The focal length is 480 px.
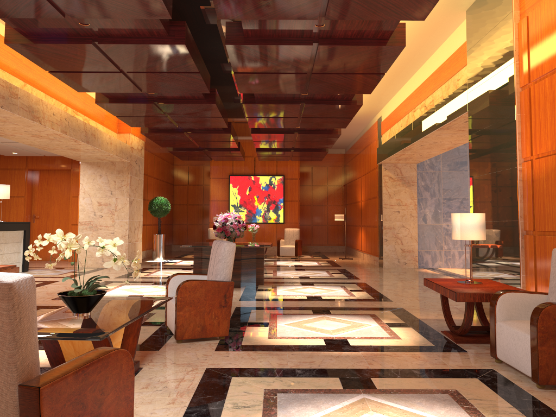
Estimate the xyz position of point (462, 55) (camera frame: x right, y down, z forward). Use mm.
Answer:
(2749, -1987, 7155)

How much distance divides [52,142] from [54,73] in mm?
3095

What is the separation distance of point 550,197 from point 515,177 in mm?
644

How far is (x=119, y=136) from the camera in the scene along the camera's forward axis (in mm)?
12705

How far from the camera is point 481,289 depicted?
15.1 ft

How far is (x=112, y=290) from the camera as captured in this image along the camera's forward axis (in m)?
8.19

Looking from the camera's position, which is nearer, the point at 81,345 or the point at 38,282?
the point at 81,345

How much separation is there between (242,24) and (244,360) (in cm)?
356

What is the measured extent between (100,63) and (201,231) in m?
13.4

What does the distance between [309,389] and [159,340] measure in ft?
6.35

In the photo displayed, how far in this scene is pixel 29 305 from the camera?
1.78 metres

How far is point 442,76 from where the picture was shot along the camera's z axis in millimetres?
8018

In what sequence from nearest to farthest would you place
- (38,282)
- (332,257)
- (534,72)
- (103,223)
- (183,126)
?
1. (534,72)
2. (38,282)
3. (183,126)
4. (103,223)
5. (332,257)

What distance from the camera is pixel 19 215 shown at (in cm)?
1386

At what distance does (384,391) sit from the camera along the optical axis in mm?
3331

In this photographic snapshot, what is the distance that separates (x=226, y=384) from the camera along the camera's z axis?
11.3 ft

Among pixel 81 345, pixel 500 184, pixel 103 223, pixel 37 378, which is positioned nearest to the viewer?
pixel 37 378

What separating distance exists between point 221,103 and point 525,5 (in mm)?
5687

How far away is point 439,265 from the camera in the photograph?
12626 millimetres

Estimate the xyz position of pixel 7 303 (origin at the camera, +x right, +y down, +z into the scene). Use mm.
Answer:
(-970, 409, 1728)

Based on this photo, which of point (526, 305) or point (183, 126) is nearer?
point (526, 305)

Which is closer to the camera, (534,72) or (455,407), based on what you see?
(455,407)

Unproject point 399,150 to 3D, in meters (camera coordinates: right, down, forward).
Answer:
(2.66, -0.86, 10.53)
